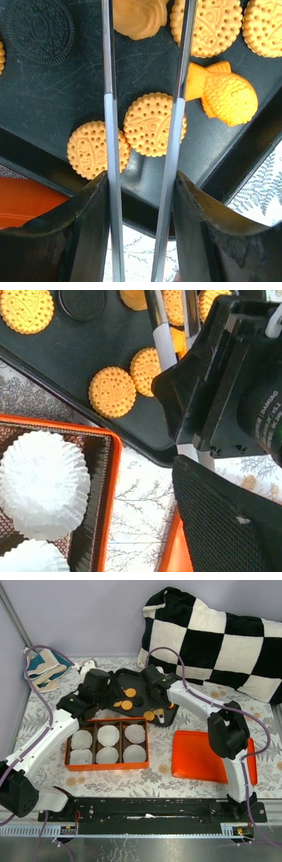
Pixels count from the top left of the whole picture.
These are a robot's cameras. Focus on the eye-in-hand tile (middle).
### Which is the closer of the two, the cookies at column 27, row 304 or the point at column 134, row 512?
cookies at column 27, row 304

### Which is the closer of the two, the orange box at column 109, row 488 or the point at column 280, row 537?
point at column 280, row 537

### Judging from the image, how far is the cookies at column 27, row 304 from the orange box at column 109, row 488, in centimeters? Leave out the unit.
17.2

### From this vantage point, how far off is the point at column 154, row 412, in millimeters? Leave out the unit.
403

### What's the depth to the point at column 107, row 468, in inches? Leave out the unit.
12.9

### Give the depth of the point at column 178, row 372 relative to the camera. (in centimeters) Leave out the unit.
28.7

